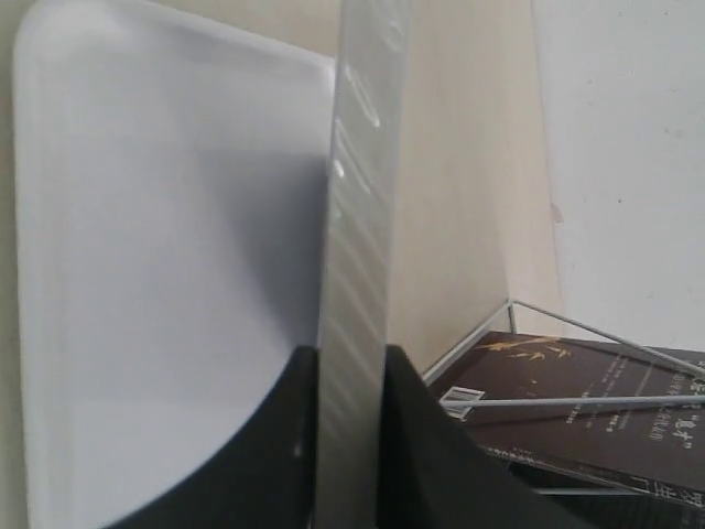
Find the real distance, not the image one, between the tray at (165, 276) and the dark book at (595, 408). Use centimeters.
25.9 cm
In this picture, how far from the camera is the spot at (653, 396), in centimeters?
32.7 cm
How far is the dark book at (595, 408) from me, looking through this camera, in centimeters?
32.8 cm
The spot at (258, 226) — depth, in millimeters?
274 mm
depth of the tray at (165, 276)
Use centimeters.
23.4 cm
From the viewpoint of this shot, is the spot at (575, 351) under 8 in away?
No
